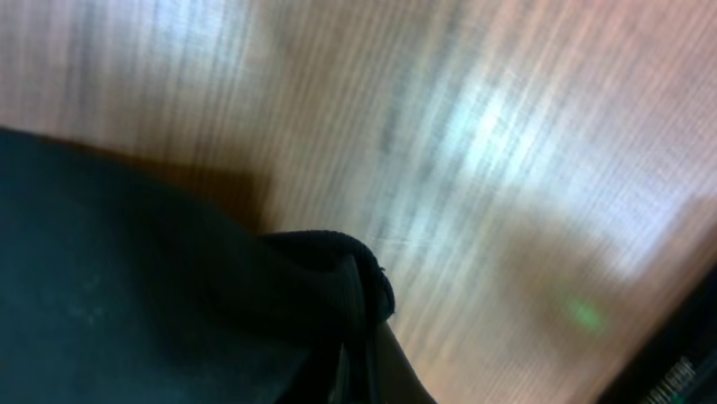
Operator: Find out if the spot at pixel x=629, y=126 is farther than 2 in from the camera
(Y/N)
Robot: Y
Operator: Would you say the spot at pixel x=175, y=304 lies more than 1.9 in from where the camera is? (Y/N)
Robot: Y
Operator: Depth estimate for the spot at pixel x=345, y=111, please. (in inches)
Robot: About 4.9 in from the camera.
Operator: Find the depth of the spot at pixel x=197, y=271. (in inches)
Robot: 4.3 in or so.
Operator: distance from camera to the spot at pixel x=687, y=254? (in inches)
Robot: About 7.4 in.
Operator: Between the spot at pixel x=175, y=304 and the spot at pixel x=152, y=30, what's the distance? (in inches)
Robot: I get 3.2 in.
